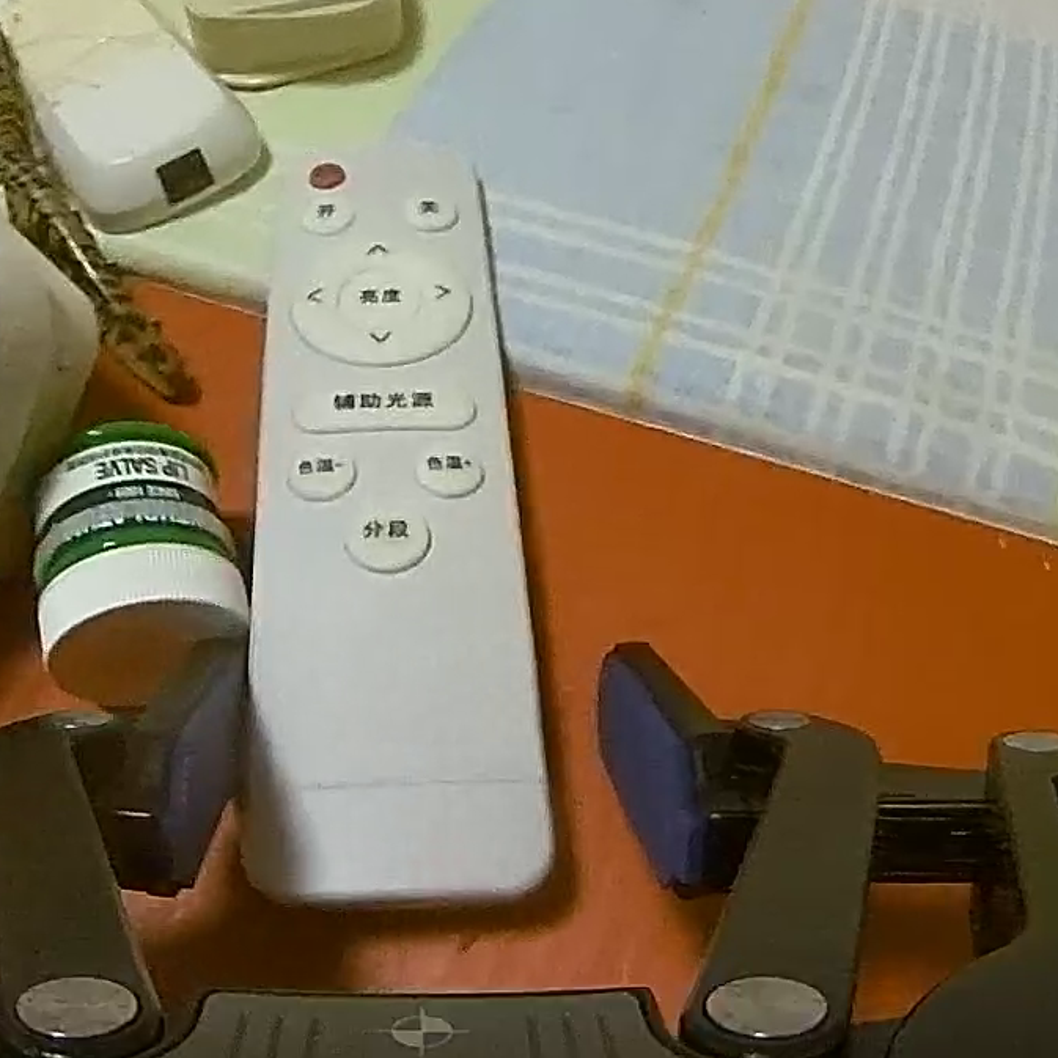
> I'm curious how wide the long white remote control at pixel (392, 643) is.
Something like 0.039 m.
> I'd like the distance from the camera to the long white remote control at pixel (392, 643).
Approximately 0.161 m.
